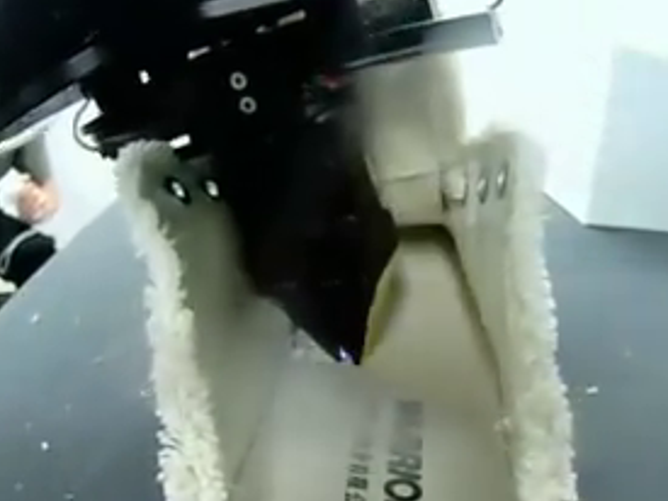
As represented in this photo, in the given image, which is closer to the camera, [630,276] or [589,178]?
[630,276]

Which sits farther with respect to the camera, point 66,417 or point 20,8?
point 66,417

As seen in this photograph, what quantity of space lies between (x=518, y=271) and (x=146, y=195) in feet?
0.286

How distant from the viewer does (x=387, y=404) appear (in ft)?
0.468

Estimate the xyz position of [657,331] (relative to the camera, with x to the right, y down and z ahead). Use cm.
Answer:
(16.1, 3.6, 21.8)

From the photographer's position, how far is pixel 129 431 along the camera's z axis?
0.162 metres

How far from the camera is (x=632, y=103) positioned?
0.319 metres

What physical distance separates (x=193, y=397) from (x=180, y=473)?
0.056 ft

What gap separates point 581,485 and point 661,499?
1.13 inches

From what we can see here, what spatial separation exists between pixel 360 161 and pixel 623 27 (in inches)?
58.76

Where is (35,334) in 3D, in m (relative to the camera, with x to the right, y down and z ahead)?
(-0.150, 0.035, 0.224)

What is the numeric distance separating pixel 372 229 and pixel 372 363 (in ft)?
0.144

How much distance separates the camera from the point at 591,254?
307mm

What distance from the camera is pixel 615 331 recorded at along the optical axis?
219 millimetres

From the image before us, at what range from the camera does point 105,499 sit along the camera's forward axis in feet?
0.435

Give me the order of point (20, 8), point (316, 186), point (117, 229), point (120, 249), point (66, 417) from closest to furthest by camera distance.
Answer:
point (20, 8) → point (316, 186) → point (66, 417) → point (120, 249) → point (117, 229)

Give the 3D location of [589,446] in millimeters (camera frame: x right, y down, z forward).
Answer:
(87, 65, 151)

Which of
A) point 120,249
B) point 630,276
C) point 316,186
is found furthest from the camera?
point 120,249

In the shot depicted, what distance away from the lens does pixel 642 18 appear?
47.29 inches

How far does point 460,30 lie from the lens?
0.370ft

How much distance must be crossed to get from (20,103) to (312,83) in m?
0.074

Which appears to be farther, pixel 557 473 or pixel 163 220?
pixel 163 220

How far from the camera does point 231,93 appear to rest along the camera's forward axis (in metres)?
0.126
